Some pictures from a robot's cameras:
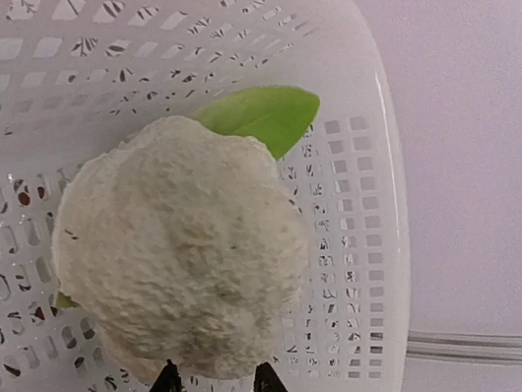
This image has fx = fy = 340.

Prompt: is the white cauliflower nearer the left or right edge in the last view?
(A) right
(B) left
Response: B

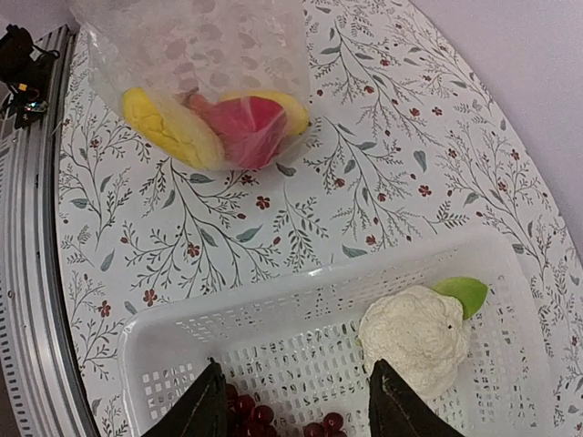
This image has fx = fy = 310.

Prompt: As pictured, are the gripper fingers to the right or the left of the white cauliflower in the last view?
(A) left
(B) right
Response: A

